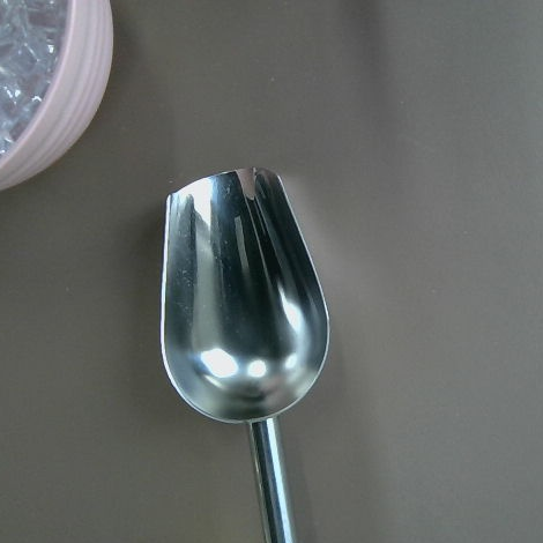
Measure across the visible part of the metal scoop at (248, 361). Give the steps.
Actual span ≈ 9.1 cm
Edge pixels: (164, 361), (322, 361)
Span in the image = 322 - 164 = 158 px
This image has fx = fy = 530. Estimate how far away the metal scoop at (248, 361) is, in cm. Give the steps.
Distance from the camera = focal length · actual span / span in the image = 530 · 9.1 / 158 = 30.5 cm
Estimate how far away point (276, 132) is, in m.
0.33
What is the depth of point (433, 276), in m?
0.32
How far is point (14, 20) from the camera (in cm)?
28.9
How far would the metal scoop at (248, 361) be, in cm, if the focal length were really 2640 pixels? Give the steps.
Distance from the camera = focal length · actual span / span in the image = 2640 · 9.1 / 158 = 152.1 cm
